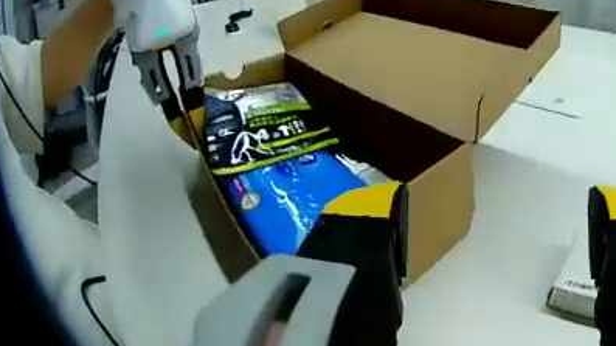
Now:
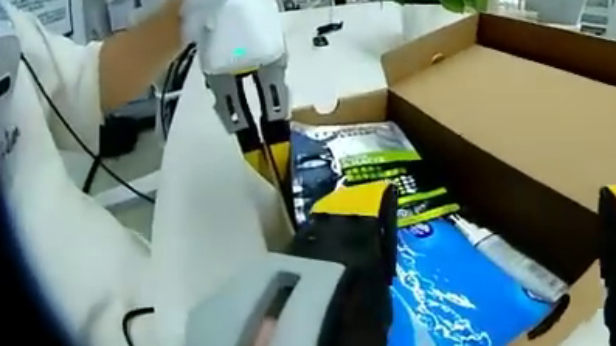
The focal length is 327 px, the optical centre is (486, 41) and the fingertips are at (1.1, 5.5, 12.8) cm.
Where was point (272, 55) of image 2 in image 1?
[186, 28]
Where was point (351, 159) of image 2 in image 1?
[253, 111]
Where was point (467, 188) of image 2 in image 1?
[349, 126]
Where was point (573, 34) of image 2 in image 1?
out of view
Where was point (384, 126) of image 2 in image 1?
[281, 86]
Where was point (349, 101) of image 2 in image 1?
[253, 66]
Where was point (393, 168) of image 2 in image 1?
[287, 115]
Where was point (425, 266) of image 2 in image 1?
[308, 185]
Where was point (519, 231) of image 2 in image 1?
[391, 160]
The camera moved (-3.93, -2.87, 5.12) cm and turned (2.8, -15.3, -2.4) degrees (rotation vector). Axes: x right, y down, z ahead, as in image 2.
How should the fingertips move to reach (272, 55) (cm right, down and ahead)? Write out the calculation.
Same point in image 1: (186, 28)
Lens distortion: too large to triangulate
Depth: about 19.9 cm
Right of the camera: about -15.4 cm
Down from the camera: about 0.9 cm
From the fingertips = (right, down, depth) - fingertips = (-15.4, 0.9, 19.9) - (1.1, 5.5, 12.8) = (-16.5, -4.6, 7.1) cm
Between the fingers? no
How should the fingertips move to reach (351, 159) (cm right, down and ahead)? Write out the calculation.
Same point in image 1: (253, 111)
Lens distortion: large, but it has little effect on this depth
Corrected for the turn = (253, 111) rotated by (-2.8, 15.3, 2.4) degrees = (362, 110)
Shift in y = 110 - 159 = -49 px
Pixels from centre = 110 - 41 = 69 px
Depth = (focal length * move down - pixels from centre * move ahead) / shift = (327 * (-2.87) - 69 * 5.12) / (-49) = (-938.49 - 353.28) / (-49) = -1291.77 / (-49) = 26.4 cm
Right of the camera: about -12.1 cm
Down from the camera: about 10.6 cm
From the fingertips = (right, down, depth) - fingertips = (-12.1, 10.6, 26.4) - (1.1, 5.5, 12.8) = (-13.2, 5.1, 13.6) cm
Between the fingers? no
